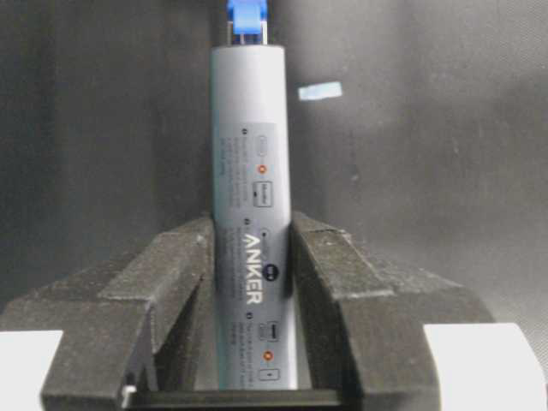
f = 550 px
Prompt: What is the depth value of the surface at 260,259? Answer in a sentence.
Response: The picture puts the surface at 260,259 at a depth of 15.0 centimetres.

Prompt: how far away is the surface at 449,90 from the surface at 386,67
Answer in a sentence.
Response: The 3D distance between the surface at 386,67 and the surface at 449,90 comes to 2.6 centimetres.

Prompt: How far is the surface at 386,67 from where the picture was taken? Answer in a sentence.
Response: Along the camera's viewing axis, the surface at 386,67 is 21.4 centimetres out.

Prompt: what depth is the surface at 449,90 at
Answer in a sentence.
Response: From the viewpoint of this photo, the surface at 449,90 is 21.1 centimetres away.

